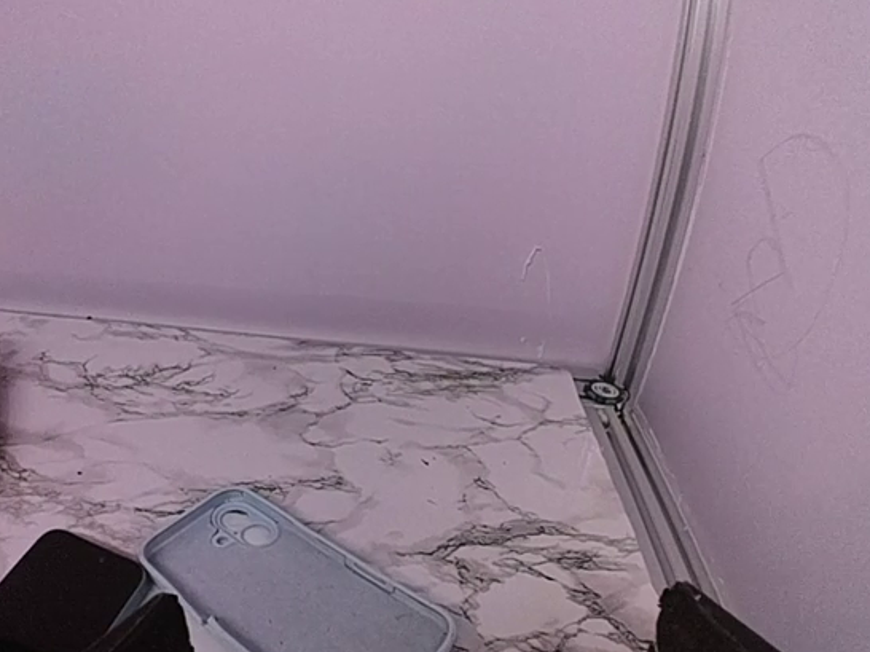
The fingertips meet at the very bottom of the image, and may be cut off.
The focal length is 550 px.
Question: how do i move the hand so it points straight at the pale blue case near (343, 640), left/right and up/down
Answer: You'd go 3.5 cm left and 12.7 cm down.

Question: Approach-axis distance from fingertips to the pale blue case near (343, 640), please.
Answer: 8.3 cm more.

